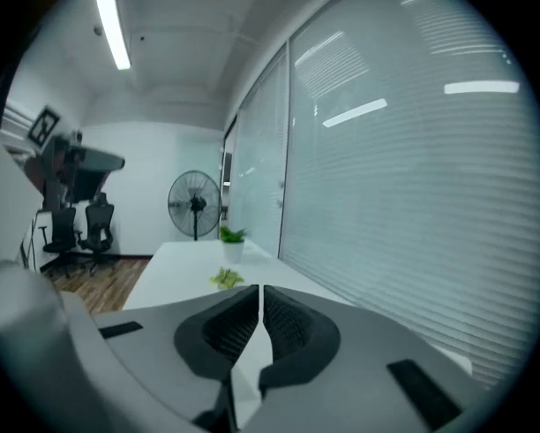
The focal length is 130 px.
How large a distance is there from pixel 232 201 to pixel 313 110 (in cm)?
122.2

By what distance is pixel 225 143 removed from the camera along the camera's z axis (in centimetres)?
226.2

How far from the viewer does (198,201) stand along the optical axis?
148.0 cm

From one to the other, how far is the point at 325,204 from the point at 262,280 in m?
0.35

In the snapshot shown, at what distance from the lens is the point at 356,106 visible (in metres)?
0.32

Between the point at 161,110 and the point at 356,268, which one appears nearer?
the point at 356,268

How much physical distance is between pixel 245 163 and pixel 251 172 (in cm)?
20.0

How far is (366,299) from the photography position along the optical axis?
11.53 inches

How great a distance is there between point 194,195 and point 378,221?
172.1cm

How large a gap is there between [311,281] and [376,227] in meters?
0.30

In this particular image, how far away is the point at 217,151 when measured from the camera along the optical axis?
2.25 m

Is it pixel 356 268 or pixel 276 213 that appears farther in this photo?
pixel 276 213

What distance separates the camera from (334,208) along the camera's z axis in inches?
16.39

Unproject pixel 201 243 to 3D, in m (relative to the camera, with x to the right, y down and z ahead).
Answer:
(-0.461, 0.182, 0.829)

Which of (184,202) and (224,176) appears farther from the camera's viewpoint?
(224,176)

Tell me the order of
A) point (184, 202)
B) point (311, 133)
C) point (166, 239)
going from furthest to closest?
point (166, 239), point (184, 202), point (311, 133)

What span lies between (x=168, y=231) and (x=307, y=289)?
259.8 cm

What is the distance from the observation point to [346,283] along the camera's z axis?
1.174 ft

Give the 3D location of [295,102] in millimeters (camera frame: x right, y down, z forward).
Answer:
(137, -610, 580)

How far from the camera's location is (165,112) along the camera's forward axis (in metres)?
1.72

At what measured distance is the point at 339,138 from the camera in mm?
394

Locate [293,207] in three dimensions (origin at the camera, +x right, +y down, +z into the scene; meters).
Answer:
(0.106, -0.042, 0.597)

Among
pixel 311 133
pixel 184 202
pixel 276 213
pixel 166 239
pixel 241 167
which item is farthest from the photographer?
pixel 166 239
